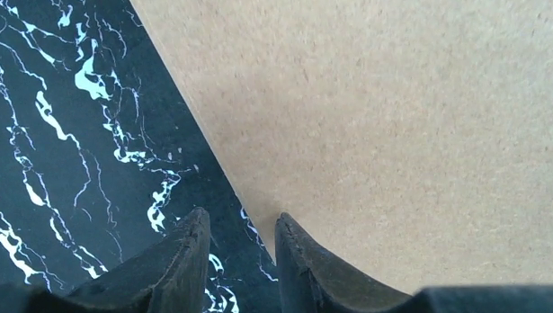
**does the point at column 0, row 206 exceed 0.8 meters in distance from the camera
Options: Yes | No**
No

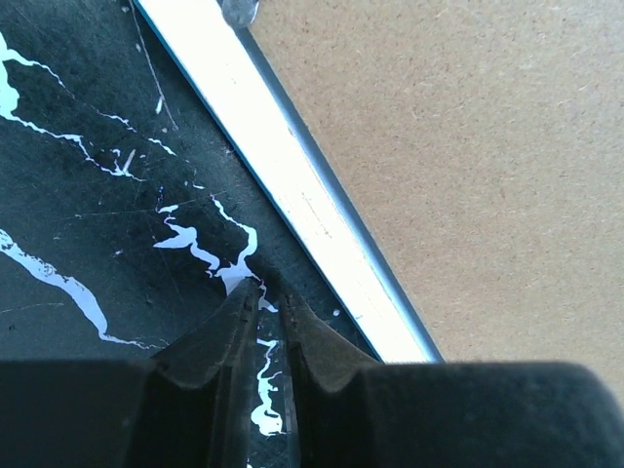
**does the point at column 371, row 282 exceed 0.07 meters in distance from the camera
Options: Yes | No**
Yes

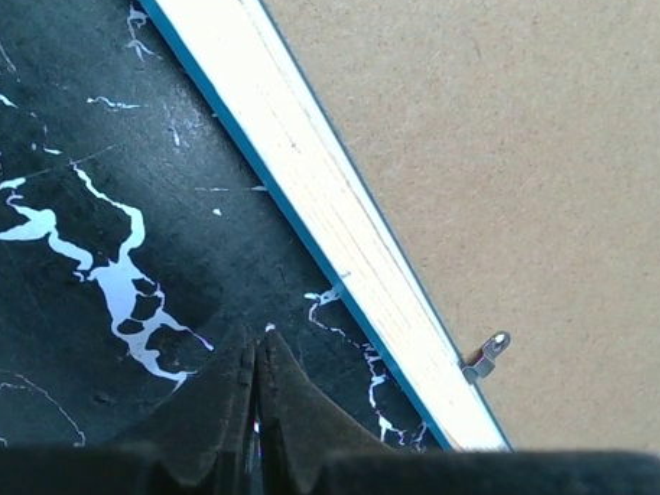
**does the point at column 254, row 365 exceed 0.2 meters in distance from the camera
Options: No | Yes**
No

